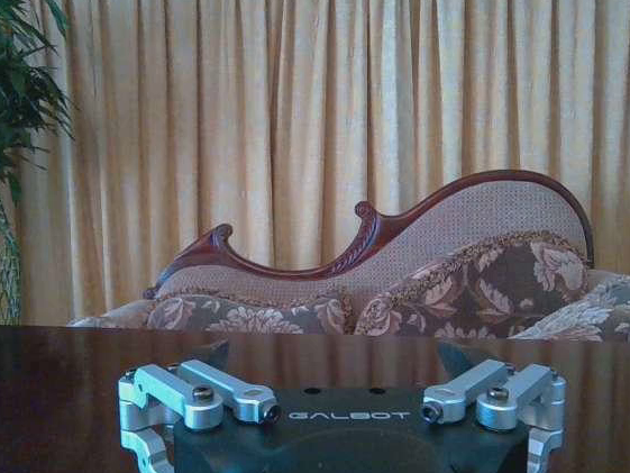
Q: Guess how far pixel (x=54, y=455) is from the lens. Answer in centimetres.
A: About 26 centimetres
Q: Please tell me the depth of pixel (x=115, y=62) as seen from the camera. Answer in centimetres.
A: About 228 centimetres
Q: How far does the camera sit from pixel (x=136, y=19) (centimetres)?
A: About 225 centimetres
